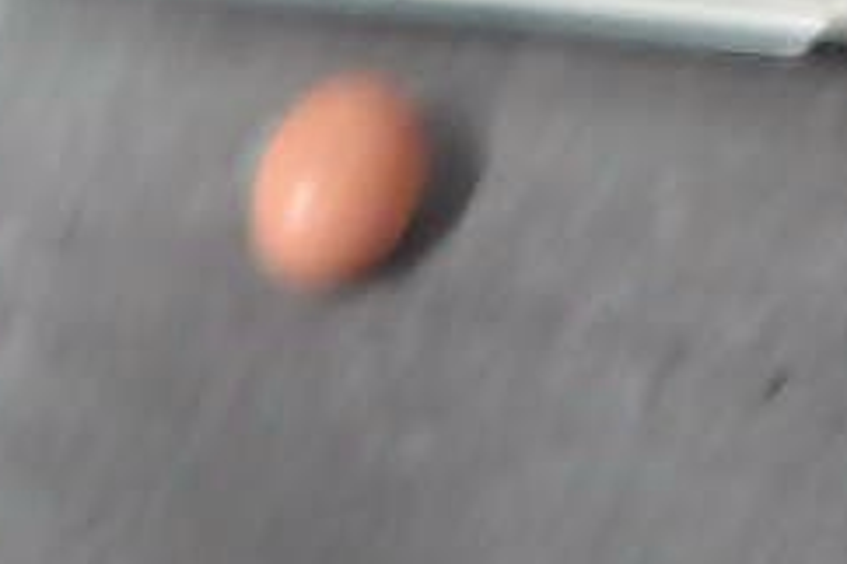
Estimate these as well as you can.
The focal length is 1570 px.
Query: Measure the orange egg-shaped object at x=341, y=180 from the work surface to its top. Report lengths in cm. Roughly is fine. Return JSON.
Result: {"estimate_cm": 3}
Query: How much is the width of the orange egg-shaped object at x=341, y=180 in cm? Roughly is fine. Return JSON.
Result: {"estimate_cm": 4}
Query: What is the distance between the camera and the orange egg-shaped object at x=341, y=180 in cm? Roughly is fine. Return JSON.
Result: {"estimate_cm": 40}
